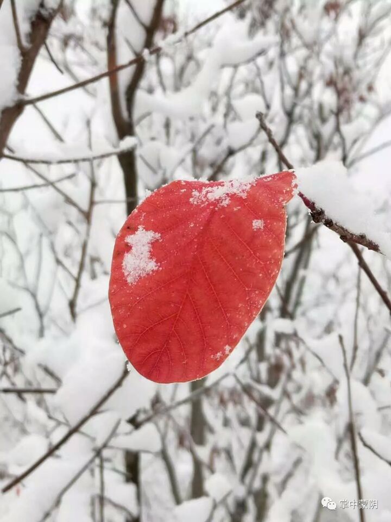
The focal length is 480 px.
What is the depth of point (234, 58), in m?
0.435
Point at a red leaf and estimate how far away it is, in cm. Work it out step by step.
Pixel: (195, 271)
Endpoints: (135, 367), (283, 172)
Apparent span = √((283 − 135)² + (367 − 172)²) = 245 px
Actual span ≈ 7.5 cm
Depth = focal length × actual span ÷ apparent span = 480 × 7.5 ÷ 245 = 14.7 cm
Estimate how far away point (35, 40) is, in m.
0.248
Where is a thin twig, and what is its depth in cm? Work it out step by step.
Pixel: (259, 404)
Endpoints: (233, 373), (285, 434)
Apparent span = √((285 − 233)² + (434 − 373)²) = 80 px
Actual span ≈ 6.1 cm
Depth = focal length × actual span ÷ apparent span = 480 × 6.1 ÷ 80 = 36.6 cm
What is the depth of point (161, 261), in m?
0.145
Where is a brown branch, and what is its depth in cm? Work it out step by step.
Pixel: (85, 240)
Endpoints: (74, 319), (90, 129)
Apparent span = √((90 − 74)² + (319 − 129)²) = 191 px
Actual span ≈ 16.8 cm
Depth = focal length × actual span ÷ apparent span = 480 × 16.8 ÷ 191 = 42.2 cm
